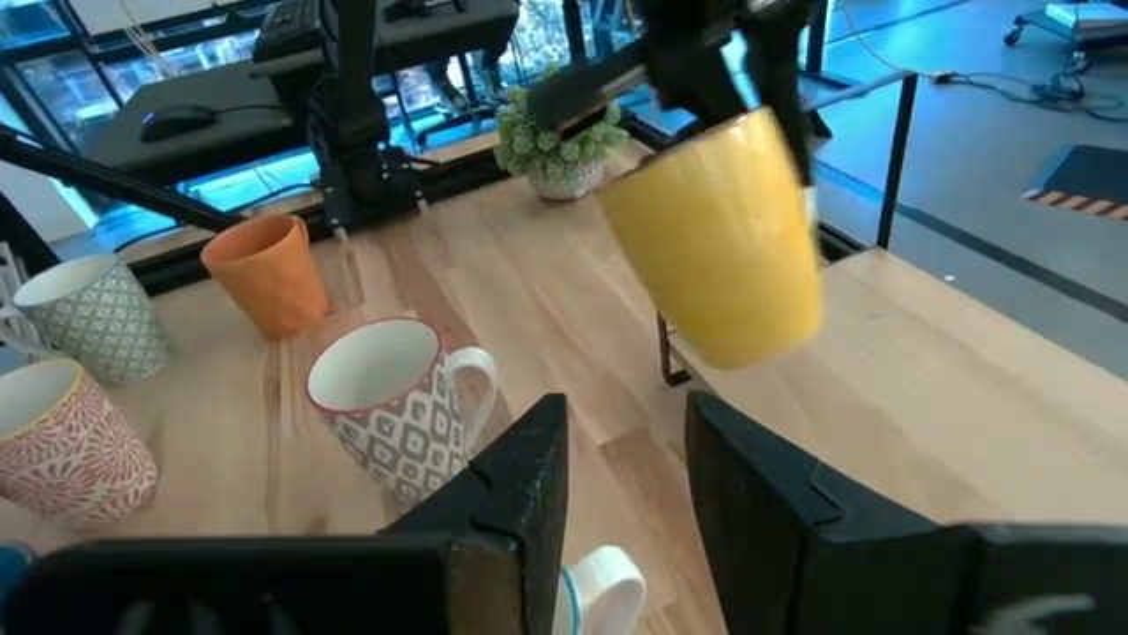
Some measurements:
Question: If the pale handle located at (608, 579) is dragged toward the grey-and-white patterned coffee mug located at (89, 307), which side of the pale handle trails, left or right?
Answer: right

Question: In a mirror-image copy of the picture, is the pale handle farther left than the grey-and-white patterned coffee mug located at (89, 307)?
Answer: yes

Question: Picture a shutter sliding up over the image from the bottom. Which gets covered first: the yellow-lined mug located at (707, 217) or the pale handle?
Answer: the pale handle

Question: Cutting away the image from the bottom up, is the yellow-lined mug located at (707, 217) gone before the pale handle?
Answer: no

